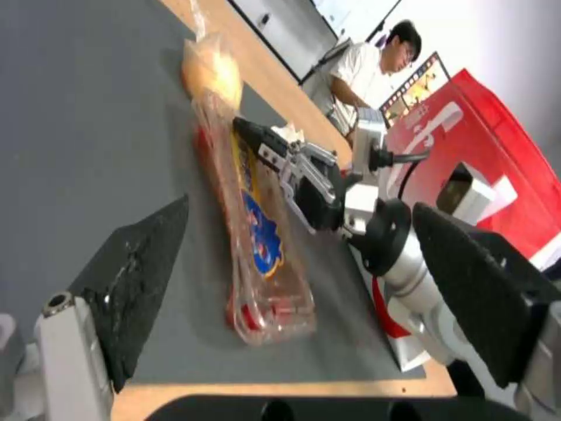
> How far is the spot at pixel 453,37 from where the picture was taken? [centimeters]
roughly 320.9 cm
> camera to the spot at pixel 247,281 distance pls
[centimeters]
roughly 23.0 cm
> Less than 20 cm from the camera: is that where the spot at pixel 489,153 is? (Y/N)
N
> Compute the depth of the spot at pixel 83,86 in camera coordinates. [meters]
roughly 0.233 m
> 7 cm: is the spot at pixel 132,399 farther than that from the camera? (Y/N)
Y
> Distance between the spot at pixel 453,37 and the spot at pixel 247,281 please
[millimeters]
roughly 3901 mm
